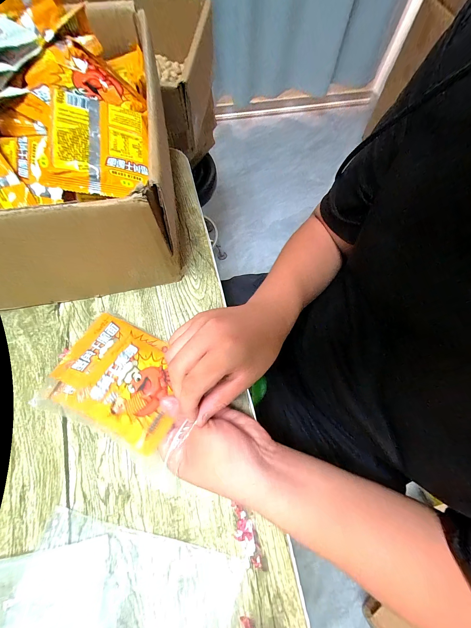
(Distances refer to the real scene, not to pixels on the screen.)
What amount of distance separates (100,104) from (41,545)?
472mm

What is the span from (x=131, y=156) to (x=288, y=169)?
152.3cm

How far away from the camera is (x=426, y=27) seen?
1007 millimetres

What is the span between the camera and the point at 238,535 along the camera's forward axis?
26.1cm

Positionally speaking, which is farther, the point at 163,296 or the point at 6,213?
the point at 163,296

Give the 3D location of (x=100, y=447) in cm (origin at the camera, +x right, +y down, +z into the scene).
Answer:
(-16.0, 15.8, 28.9)

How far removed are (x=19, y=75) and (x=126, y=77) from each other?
0.410ft

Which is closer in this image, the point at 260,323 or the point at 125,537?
the point at 260,323

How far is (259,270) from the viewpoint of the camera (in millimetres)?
1206

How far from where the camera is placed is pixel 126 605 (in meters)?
0.240

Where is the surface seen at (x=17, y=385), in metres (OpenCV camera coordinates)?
(-0.282, 0.093, 0.315)

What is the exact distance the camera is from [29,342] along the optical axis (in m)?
0.334

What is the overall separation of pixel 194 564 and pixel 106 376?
0.215 m

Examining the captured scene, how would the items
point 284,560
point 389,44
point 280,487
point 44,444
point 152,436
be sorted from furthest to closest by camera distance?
point 389,44 → point 44,444 → point 284,560 → point 152,436 → point 280,487

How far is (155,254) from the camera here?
29.3cm

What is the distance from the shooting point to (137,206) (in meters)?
0.218

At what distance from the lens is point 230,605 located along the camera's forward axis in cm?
24.1

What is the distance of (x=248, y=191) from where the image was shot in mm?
1459

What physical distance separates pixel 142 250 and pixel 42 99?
0.596ft

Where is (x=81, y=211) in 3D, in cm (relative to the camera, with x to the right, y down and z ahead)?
(-13.4, -8.9, 21.2)

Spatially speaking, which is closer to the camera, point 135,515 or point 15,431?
point 135,515

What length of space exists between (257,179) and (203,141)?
82.0 cm

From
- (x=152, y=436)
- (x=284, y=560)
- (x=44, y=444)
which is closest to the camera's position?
(x=152, y=436)
